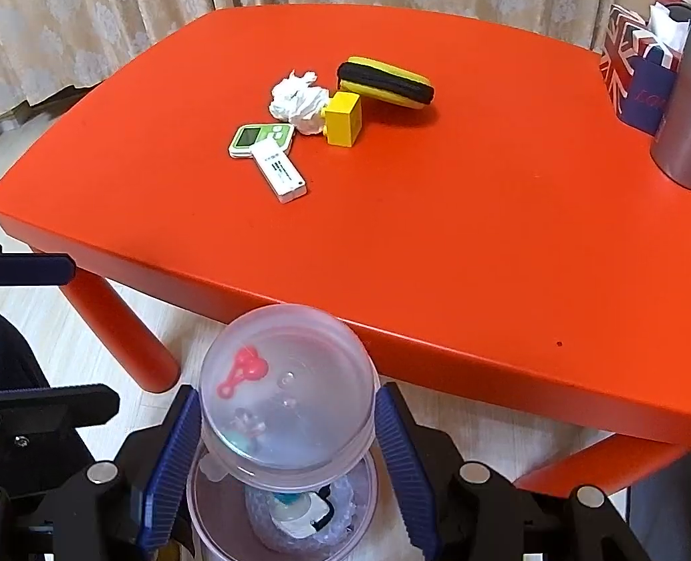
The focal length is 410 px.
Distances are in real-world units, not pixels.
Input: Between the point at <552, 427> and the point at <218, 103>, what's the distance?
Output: 70.4 cm
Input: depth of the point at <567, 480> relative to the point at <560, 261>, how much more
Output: 16.7 cm
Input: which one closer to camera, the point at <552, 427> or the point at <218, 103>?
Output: the point at <218, 103>
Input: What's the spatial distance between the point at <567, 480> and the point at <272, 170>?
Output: 46.5 cm
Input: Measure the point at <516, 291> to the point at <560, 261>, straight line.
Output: 4.3 cm
